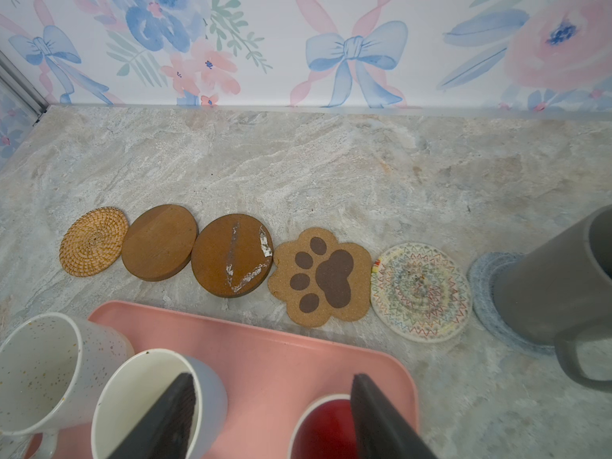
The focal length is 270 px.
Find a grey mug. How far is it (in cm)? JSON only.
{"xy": [586, 278], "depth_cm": 18.8}
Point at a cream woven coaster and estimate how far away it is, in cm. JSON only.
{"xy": [420, 292], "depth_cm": 30.2}
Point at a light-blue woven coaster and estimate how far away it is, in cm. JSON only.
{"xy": [483, 294], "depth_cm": 29.1}
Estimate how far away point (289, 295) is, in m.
0.32
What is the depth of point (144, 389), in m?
0.23
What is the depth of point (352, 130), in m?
0.44
